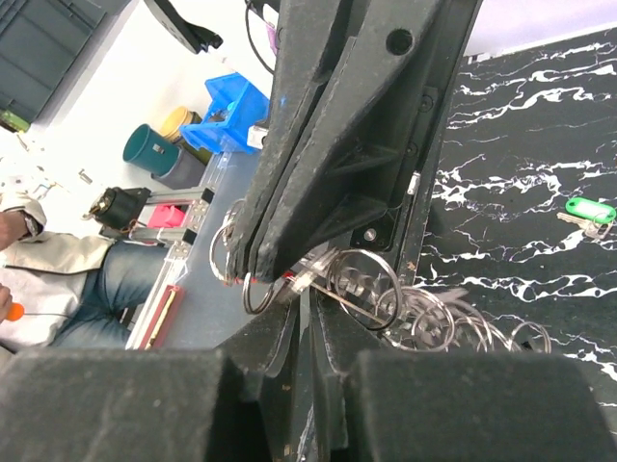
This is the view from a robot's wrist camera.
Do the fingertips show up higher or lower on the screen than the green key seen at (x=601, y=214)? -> In the picture, the fingertips appear lower than the green key seen at (x=601, y=214).
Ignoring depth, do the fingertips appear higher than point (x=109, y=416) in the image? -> Yes.
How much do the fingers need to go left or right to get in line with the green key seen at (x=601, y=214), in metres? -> It comes to 0.323 metres right.
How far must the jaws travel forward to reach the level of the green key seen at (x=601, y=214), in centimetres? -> Approx. 20.4 centimetres.
